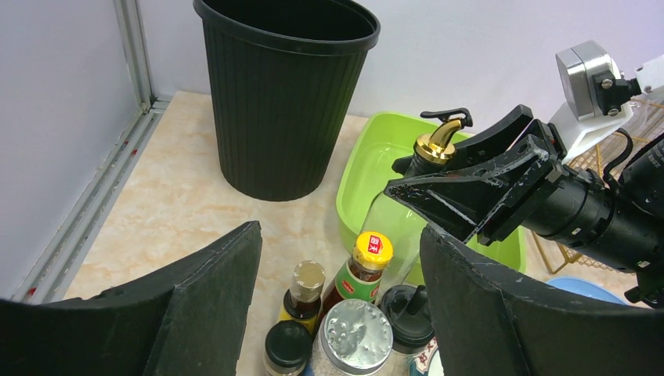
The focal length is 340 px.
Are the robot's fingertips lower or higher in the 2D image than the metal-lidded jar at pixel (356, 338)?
The robot's fingertips are higher in the 2D image.

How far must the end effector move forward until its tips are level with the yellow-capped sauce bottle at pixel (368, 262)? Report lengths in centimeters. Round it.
The approach depth from the fingertips to the yellow-capped sauce bottle at pixel (368, 262) is about 5 cm.

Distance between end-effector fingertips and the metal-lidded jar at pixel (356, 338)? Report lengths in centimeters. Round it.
The straight-line distance between the gripper tips and the metal-lidded jar at pixel (356, 338) is 15 cm.

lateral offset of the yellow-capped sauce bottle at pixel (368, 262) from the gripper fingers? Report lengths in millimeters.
In the left-right direction, the yellow-capped sauce bottle at pixel (368, 262) is displaced from the claw by 25 mm to the right.

